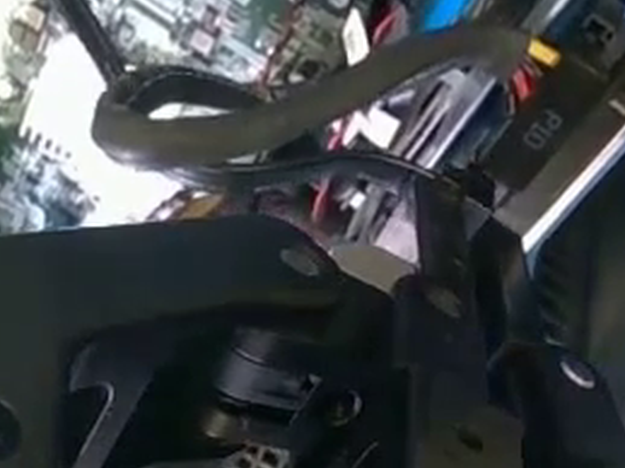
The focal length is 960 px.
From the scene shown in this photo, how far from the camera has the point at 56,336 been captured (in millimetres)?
90

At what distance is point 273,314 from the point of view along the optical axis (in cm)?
10.9

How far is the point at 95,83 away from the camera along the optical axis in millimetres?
326

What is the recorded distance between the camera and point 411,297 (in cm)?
11.7

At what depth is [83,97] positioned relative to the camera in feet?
1.088

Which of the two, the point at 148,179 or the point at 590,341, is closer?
the point at 590,341

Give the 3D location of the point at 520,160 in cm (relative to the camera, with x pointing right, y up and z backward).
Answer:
(3.3, 1.2, -14.9)

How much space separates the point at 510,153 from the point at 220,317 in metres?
0.063

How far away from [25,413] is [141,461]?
3.0 centimetres

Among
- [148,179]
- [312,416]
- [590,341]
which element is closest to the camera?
[312,416]

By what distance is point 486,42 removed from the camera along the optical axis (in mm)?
144

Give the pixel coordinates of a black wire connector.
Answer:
(541, 138)

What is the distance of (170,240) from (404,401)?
3.3 centimetres

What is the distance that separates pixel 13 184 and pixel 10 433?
301mm

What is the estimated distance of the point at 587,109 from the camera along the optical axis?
0.144 m

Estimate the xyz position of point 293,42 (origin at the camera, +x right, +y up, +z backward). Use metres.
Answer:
(-0.005, 0.059, -0.303)

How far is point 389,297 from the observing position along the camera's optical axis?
121 millimetres
